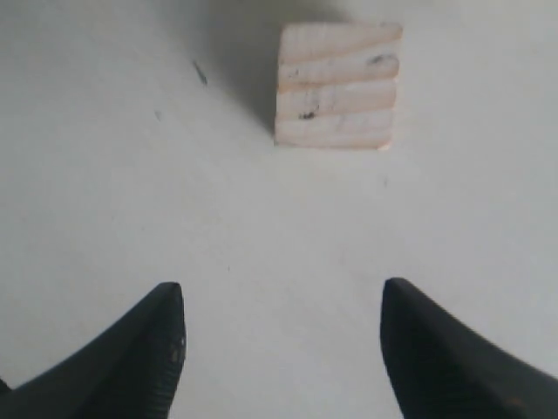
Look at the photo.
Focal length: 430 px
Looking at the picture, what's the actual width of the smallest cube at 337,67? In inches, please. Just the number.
1.9
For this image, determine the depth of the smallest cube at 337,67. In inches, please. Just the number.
7.1
